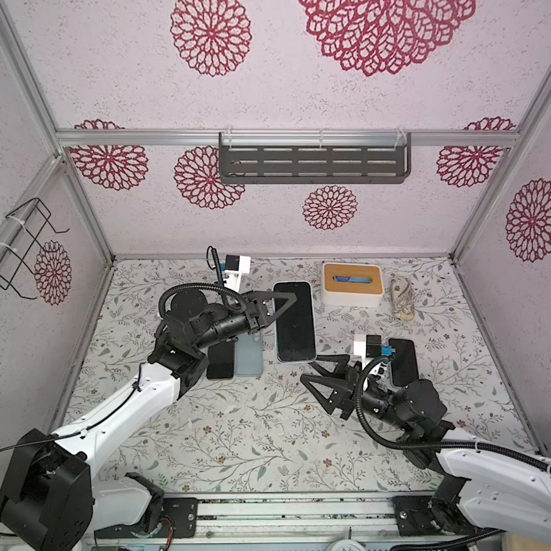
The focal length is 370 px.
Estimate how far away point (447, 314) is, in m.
1.096
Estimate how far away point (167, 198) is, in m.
1.101
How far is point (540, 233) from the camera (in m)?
0.918
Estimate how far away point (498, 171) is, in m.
1.025
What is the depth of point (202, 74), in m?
0.841
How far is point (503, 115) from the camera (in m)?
0.923
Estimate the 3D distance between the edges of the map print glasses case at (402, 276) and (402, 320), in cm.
14.7
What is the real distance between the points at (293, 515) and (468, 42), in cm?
107.7
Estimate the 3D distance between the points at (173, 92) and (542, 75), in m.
0.855
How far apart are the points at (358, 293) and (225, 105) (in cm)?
61.2
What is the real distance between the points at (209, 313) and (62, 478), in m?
0.282
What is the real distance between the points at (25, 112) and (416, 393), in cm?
102.3
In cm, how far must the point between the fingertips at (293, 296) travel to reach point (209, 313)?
17.3
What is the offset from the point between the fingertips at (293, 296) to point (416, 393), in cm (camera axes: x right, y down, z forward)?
18.7, 15.2, -9.9
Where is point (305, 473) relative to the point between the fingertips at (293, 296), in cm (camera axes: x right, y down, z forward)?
3.7, 39.5, 13.5
